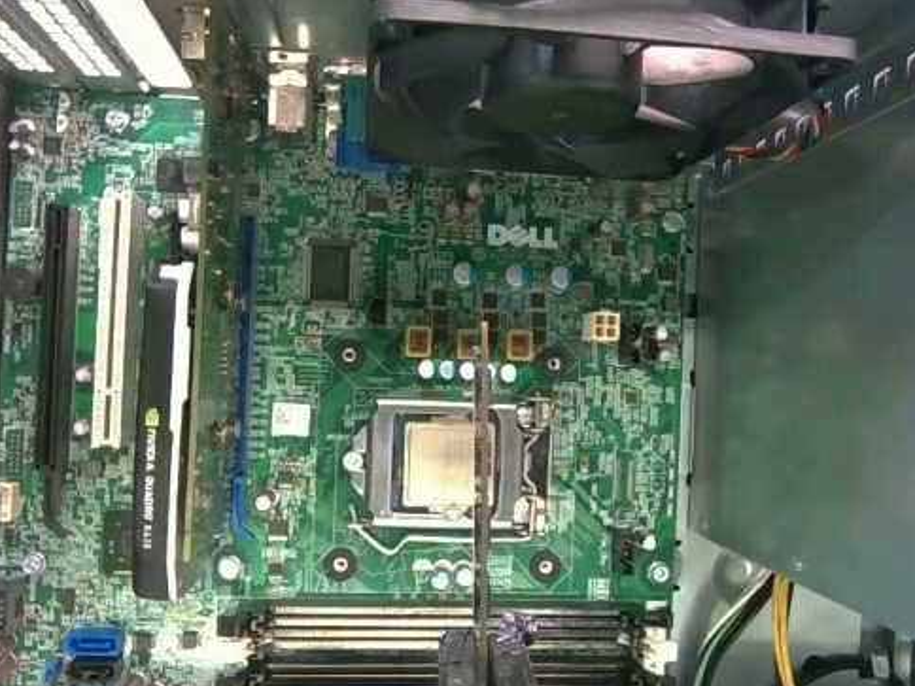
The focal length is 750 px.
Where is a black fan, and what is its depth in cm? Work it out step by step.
Position in the image: (613, 76)
Endpoints: (374, 83), (835, 70)
Size in the image = sqrt((835 - 374)^2 + (83 - 70)^2) = 461 px
Physical size: about 9.8 cm
Depth = focal length * physical size / size in the image = 750 * 9.8 / 461 = 15.9 cm
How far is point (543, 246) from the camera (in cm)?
27.7
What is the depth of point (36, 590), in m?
0.256
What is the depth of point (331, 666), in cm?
26.4
